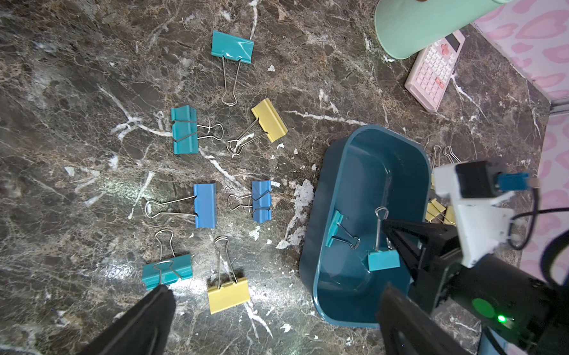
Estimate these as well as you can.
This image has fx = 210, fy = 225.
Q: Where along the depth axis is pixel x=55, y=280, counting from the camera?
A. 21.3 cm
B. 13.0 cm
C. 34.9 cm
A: A
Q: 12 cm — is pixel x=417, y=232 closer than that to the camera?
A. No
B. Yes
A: A
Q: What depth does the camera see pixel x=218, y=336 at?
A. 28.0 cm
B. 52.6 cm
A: A
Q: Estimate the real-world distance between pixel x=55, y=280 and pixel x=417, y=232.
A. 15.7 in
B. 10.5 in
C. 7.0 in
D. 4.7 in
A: A
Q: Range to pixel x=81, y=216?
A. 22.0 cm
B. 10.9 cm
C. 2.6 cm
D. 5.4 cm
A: A
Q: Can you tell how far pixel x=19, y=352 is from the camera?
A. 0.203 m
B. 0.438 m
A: A
